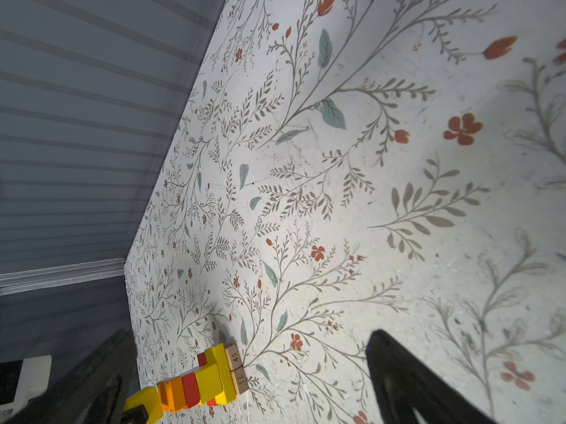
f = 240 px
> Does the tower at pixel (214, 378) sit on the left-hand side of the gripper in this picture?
Yes.
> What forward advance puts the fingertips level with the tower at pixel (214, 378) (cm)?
10.8 cm.
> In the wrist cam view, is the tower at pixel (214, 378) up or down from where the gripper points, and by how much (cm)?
Down 21.6 cm.
